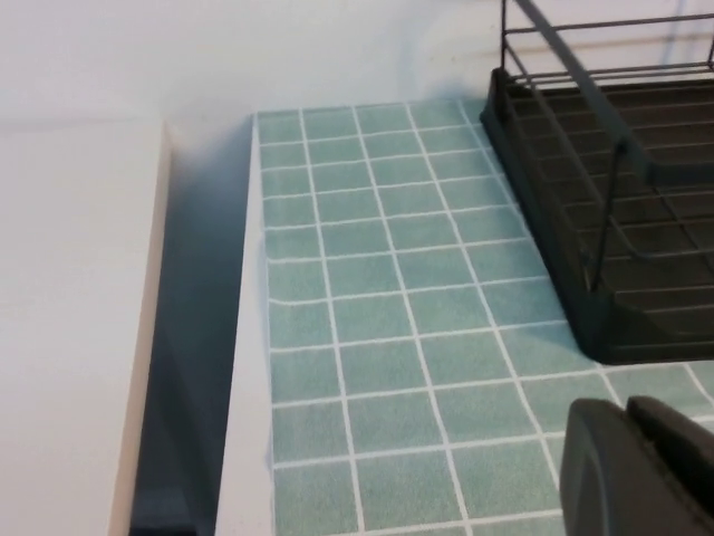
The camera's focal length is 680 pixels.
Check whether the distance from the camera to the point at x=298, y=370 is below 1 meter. yes
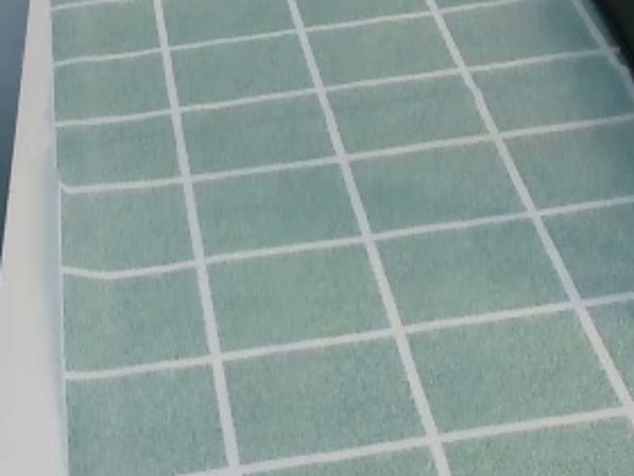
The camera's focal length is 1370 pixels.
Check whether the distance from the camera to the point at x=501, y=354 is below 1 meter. yes
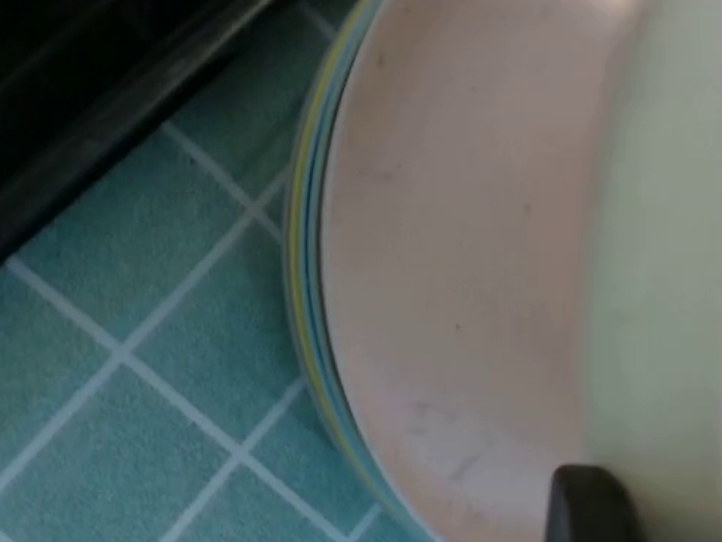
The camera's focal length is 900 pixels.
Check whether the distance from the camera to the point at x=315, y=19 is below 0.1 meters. no
